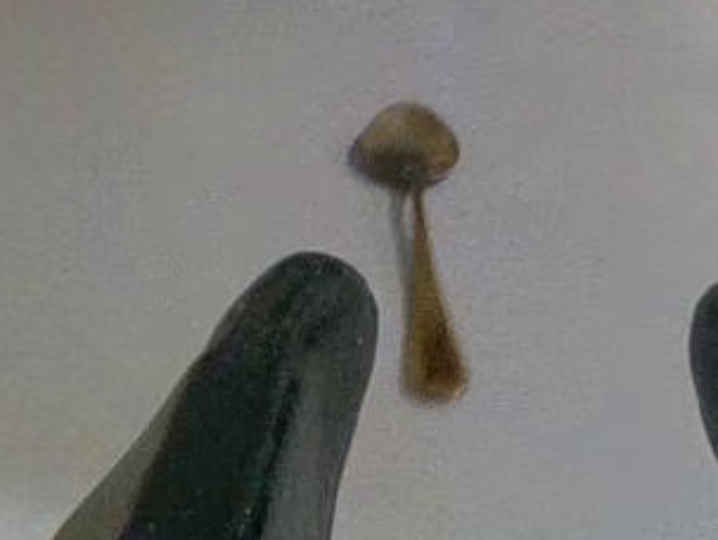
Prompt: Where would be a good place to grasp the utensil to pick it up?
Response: By its handle, closing the fingers from either side.

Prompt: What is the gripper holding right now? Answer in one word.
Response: Nothing

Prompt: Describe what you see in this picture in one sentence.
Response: A small brownish spoon lies on a plain pale greyish surface, with a dark gripper finger beside it and part of another at the right edge.

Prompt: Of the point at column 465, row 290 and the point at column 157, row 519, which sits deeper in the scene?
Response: The point at column 465, row 290

